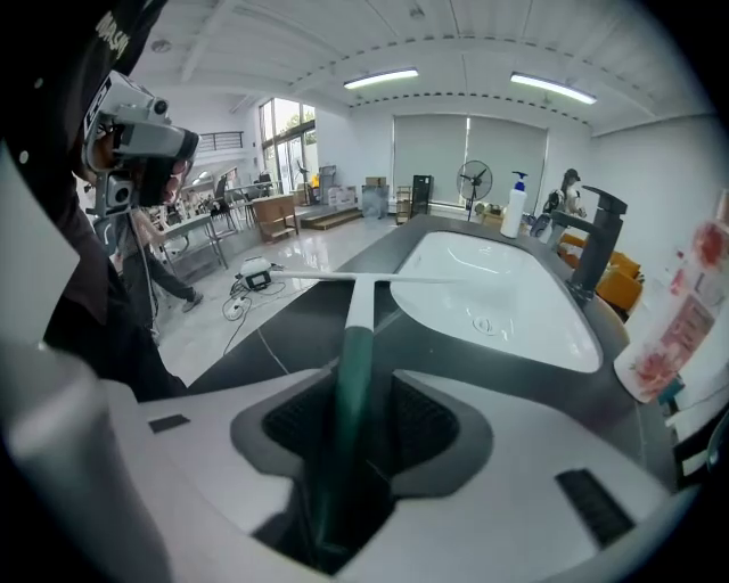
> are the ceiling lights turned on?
yes, they're lit.
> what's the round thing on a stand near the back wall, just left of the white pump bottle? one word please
fan
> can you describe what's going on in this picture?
the gripper is holding a squeegee-like tool with a green and white handle over a dark countertop with a white sink. around it is a bright, roomy workspace with desks, a big standing fan and a few people. someone on the left is close by with a grey device in hand.
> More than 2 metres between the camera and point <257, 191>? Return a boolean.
True
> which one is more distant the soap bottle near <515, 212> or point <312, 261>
Point <312, 261>.
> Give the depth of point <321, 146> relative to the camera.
3.99 metres.
